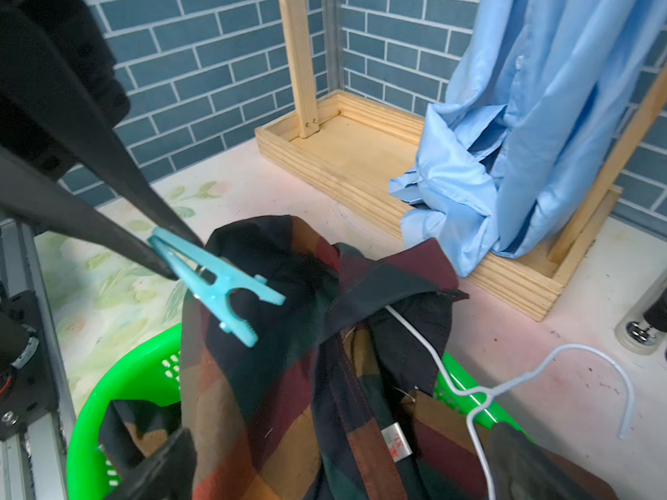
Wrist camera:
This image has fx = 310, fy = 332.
Which way should you move, and how far in each direction, so you point directly at the white tag seen at x=395, y=440 (cm)? Round it. -> 4cm right, 11cm down
Which way should you move, and how far in each direction, so you point directly at the teal clothespin seen at x=231, y=278 (cm)? Round it. -> 4cm left, 3cm up
How long is a straight line from the fingertips to the green basket seen at x=143, y=377 (cm)? Round it. -> 24cm
In the approach direction, what's the distance between the fingertips and the white tag seen at x=395, y=440 (cm)? Round it. -> 8cm
